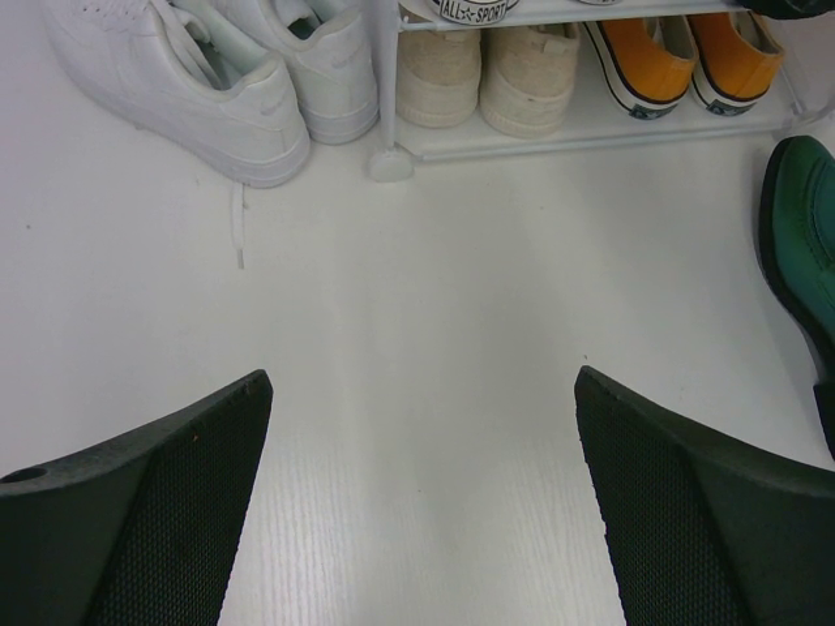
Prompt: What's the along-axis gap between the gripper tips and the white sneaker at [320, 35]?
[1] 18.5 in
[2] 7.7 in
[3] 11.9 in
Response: [3]

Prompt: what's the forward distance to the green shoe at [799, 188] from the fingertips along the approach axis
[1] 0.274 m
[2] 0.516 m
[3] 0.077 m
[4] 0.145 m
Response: [1]

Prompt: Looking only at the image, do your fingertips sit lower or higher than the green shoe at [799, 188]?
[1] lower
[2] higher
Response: [1]

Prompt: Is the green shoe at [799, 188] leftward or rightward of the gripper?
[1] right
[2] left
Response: [1]

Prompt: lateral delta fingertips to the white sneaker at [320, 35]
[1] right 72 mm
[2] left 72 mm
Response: [2]

